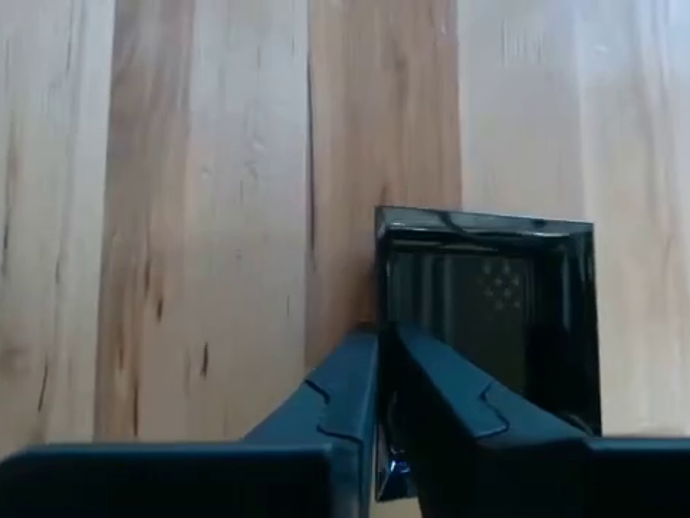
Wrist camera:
**Need the closer of the point at <509, 400> and the small square glossy black plate at <495, 317> to the camera.
(1) the point at <509, 400>
(2) the small square glossy black plate at <495, 317>**
1

**Find the distance between the point at <676, 369> and the camera.
(1) 9.9 cm
(2) 15.2 cm**
2

**How far is the point at <406, 337> from me, looking through this camera?
(1) 9.5 cm
(2) 17.0 cm**
1

**depth of the point at <449, 343>
(1) 6.1 cm
(2) 22.0 cm
(3) 11.6 cm**
3

**the point at <130, 131> further than 20 cm from cam
(1) No
(2) Yes**
1

**So how far is the point at <581, 193> from the small square glossy black plate at <495, 317>?
(1) 5.4 cm
(2) 11.6 cm**
1

**Check: the point at <33, 264> nearer than 20 cm to camera?
(1) No
(2) Yes**
2

**How far back from the lens is the point at <581, 193>?
(1) 6.8 cm
(2) 14.3 cm**
2

